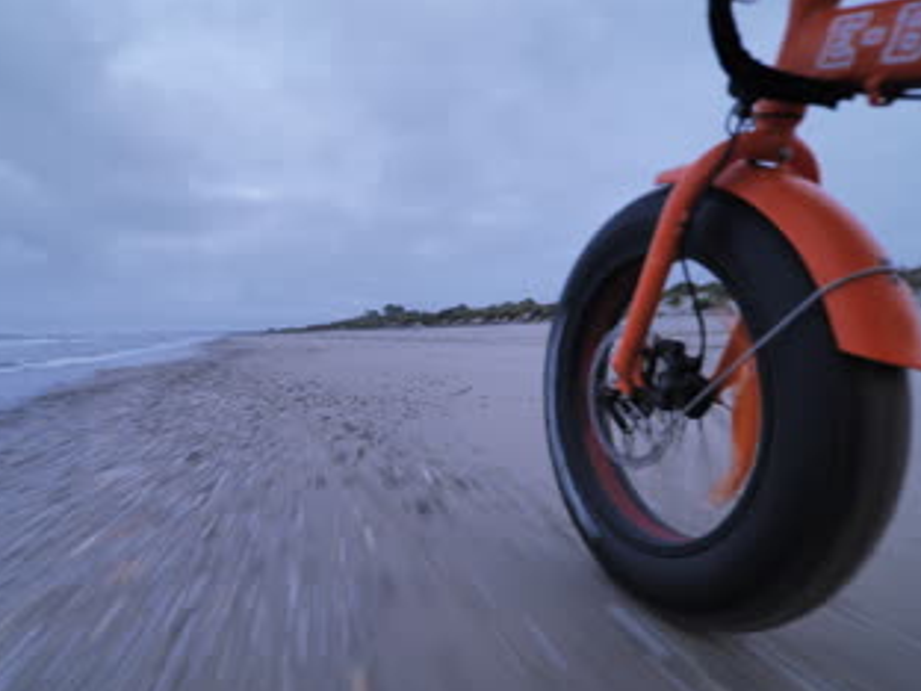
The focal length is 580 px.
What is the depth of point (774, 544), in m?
0.630
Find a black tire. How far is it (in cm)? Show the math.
Location: (795, 450)
Edges: (647, 196), (801, 609)
Apparent size = √((801 - 647)² + (609 - 196)²) = 441 px
Real size ≈ 49.7 cm
Distance from the camera = focal length · real size / apparent size = 580 · 49.7 / 441 = 65.4 cm
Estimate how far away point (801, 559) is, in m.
0.615
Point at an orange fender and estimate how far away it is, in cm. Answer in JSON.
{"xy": [836, 258], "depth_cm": 65.4}
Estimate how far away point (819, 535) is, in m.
0.608
